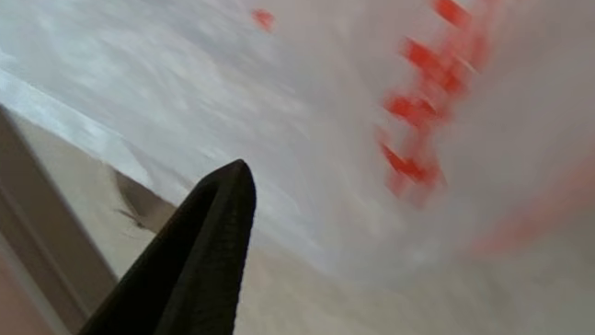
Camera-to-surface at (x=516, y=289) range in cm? 22.9 centimetres
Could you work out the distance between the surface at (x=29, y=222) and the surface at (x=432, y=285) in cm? 24.9 centimetres
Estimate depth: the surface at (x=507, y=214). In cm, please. 21.0 centimetres
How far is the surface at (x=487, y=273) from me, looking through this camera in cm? 23.4 centimetres
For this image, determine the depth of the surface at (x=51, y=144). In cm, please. 39.4 centimetres
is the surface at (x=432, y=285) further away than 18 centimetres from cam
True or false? true
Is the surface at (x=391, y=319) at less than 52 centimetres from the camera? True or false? true
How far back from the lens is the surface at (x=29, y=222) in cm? 38.2 centimetres
